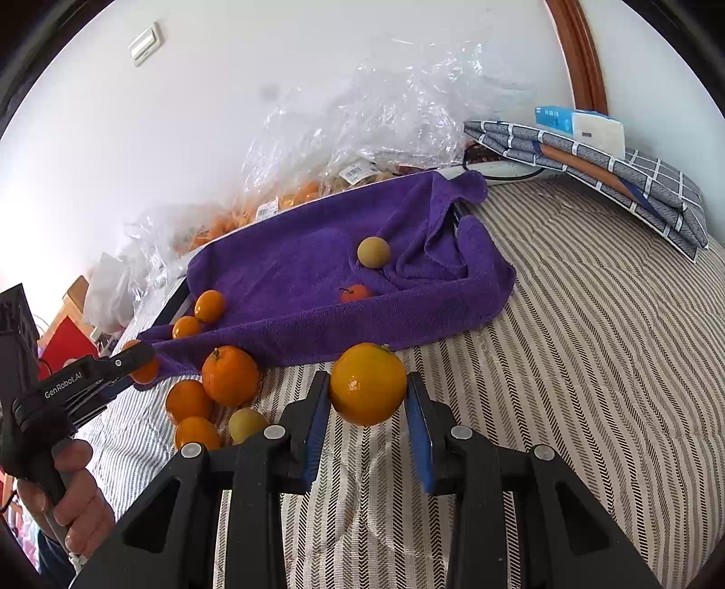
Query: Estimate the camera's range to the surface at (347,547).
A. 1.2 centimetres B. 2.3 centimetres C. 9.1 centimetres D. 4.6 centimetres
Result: C.
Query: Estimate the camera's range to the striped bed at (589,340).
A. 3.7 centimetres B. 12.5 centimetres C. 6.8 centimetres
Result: B.
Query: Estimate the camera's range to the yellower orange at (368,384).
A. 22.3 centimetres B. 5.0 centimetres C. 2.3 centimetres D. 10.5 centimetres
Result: D.
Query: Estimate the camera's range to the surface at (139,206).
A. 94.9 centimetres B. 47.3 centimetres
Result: B.
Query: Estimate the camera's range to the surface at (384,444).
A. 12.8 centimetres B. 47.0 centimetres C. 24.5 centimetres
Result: A.
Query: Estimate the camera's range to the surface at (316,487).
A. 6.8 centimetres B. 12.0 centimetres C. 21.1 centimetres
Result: B.
